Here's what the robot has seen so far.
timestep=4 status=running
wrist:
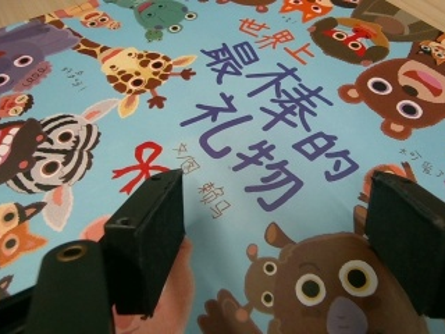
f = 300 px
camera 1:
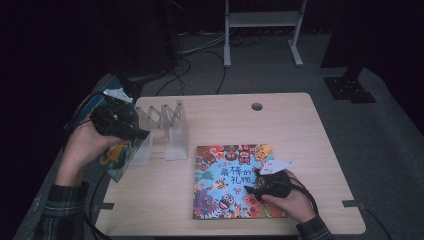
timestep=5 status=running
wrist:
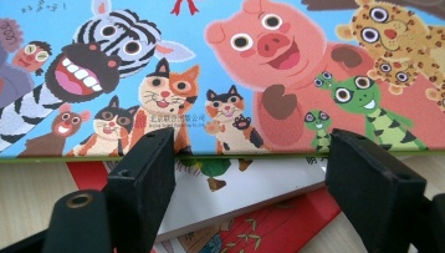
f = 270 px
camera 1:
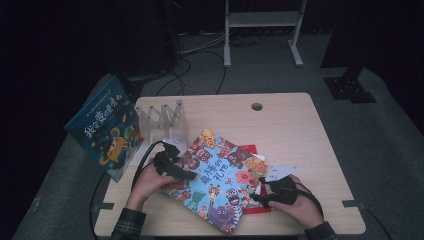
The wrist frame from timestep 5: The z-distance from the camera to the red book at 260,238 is 107 mm.
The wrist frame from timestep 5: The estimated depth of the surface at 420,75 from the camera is 103 mm.
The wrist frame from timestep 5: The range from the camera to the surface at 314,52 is 105 mm.
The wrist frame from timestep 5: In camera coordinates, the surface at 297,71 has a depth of 102 mm.
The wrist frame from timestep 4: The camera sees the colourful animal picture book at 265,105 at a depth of 137 mm.
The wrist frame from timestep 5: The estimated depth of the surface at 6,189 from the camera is 133 mm.
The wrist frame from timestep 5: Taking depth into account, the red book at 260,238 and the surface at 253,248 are 5 mm apart.
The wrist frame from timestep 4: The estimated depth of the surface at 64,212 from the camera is 114 mm.
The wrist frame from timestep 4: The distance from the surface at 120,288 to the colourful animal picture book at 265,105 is 99 mm.
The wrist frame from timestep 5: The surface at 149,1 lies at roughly 116 mm from the camera.
